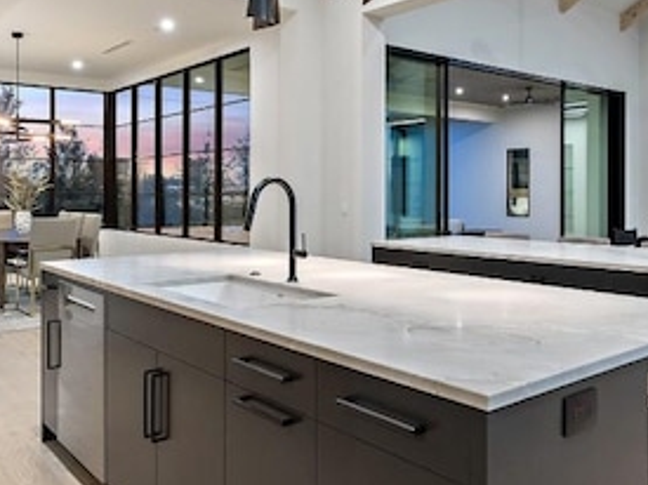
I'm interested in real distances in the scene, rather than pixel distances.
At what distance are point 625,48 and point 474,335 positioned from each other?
31.5 feet

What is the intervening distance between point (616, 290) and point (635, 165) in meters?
7.38

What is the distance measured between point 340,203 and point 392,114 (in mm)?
1190

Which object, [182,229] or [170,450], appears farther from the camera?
[182,229]

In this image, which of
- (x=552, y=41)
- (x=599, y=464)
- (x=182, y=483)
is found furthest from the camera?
(x=552, y=41)

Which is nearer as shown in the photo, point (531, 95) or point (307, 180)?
point (307, 180)

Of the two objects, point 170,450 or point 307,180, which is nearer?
point 170,450

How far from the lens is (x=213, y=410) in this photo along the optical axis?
1953 millimetres

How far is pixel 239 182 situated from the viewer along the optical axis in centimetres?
772

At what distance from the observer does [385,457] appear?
1378 millimetres

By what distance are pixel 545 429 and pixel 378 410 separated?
32 cm

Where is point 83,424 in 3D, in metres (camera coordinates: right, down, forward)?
(-0.98, 0.74, 2.83)

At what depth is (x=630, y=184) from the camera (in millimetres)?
9696

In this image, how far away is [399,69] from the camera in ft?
21.9

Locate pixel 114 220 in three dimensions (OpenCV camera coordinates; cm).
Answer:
(-323, -37, 1049)

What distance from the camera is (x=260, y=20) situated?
2.93 m

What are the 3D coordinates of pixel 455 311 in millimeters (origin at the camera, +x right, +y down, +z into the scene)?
(377, 194, 1977)

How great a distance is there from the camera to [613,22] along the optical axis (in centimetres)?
960

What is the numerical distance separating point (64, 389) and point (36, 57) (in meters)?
7.22

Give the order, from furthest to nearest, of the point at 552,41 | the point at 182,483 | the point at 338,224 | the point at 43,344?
the point at 552,41 → the point at 338,224 → the point at 43,344 → the point at 182,483

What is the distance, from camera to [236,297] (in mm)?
2437

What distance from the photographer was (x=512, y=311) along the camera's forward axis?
6.50 feet

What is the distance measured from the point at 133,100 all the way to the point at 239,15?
4061 mm
